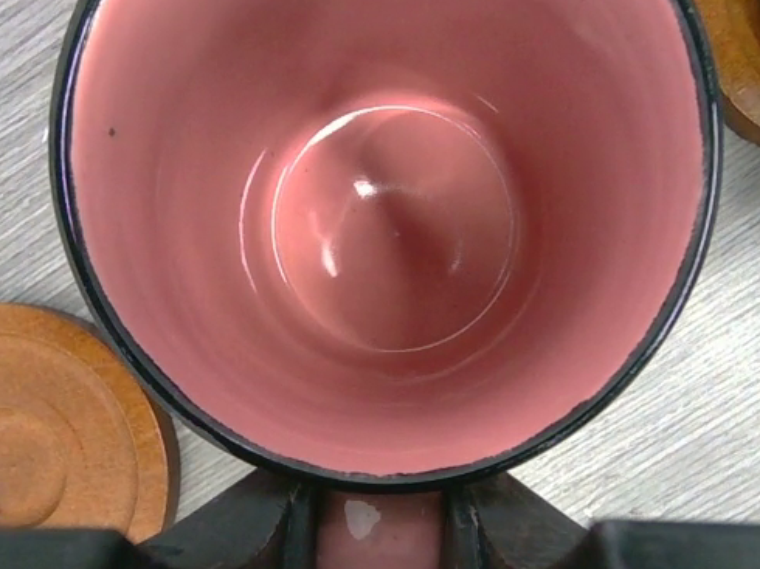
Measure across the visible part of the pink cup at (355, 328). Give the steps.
True size ~ 7.3 cm
Opposite edges: (104, 328), (669, 328)
Size in pixels = 669 - 104 = 565 px
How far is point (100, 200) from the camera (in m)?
0.09
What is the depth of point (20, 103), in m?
0.21
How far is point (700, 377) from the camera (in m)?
0.21
